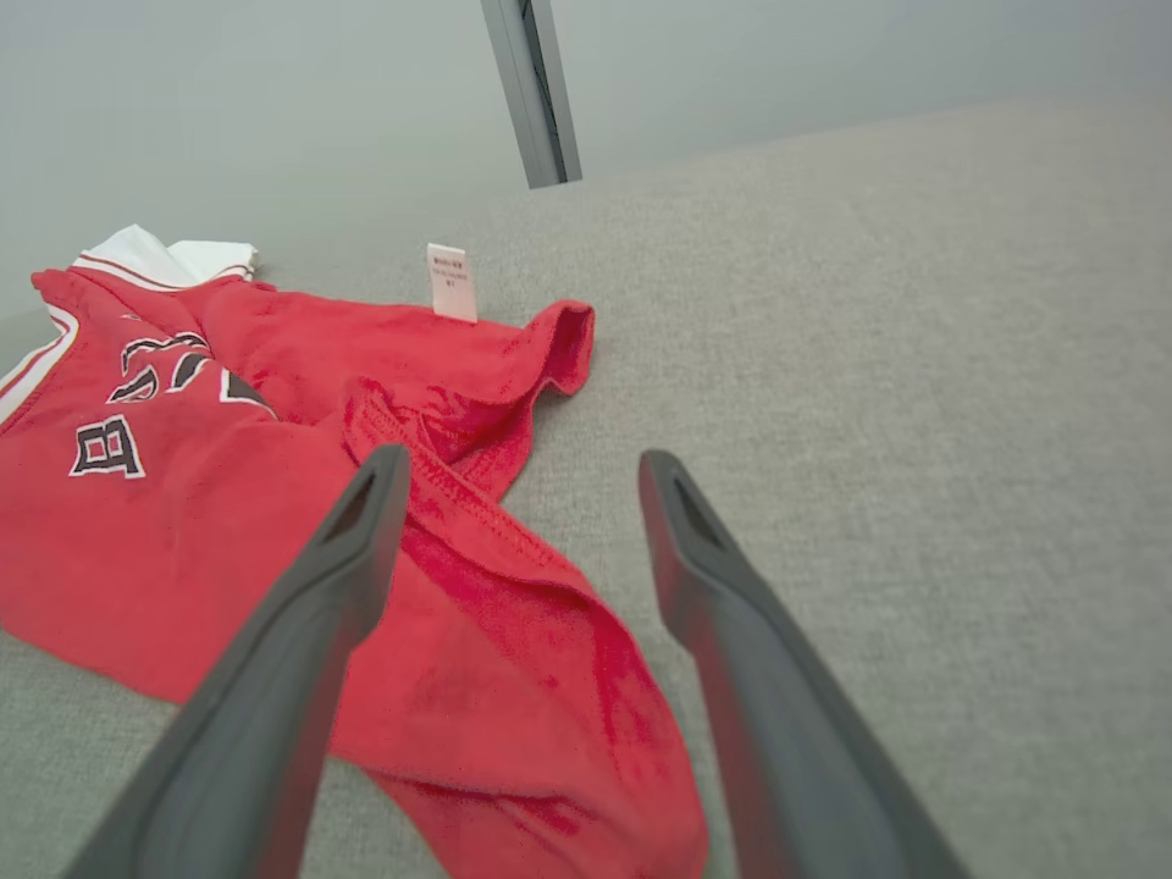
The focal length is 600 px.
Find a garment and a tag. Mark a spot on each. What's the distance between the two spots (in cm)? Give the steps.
Garment: at (101, 514), depth ≈ 22.8 cm
Tag: at (443, 258), depth ≈ 24.3 cm
Gap across the image ≈ 16.7 cm
Depth gap = 24.3 − 22.8 = 1.5 cm
Straight-line distance = √(gap across the image² + depth gap²) = √(16.7² + 1.5²) = 16.8 cm
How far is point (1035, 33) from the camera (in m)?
0.525
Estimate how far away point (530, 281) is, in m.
0.286
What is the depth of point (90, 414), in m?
0.279
